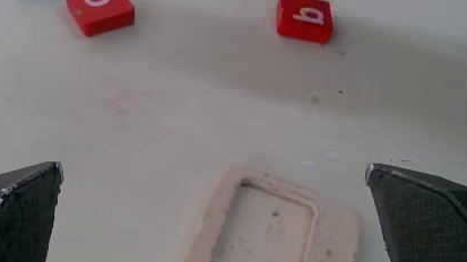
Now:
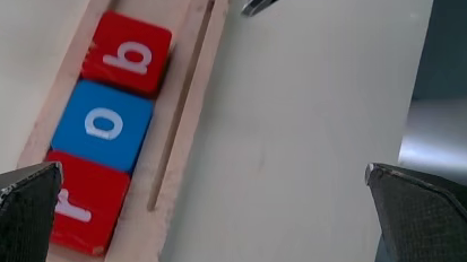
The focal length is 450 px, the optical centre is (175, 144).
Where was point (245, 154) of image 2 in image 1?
out of view
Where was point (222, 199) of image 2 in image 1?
out of view
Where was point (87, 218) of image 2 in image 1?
out of view
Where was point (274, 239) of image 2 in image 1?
out of view
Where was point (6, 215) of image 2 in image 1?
on the gripper
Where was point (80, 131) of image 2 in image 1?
out of view
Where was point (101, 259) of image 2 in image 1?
out of view
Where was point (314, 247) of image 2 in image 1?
out of view
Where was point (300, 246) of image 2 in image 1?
out of view
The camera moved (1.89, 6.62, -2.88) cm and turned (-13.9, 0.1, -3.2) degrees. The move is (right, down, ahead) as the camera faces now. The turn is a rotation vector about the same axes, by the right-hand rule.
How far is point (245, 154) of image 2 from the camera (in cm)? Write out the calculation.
In image 1: out of view, so can't triangulate
Depth ≈ 17.9 cm
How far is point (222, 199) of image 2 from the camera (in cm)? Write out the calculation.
In image 1: out of view, so can't triangulate
Depth ≈ 17.0 cm
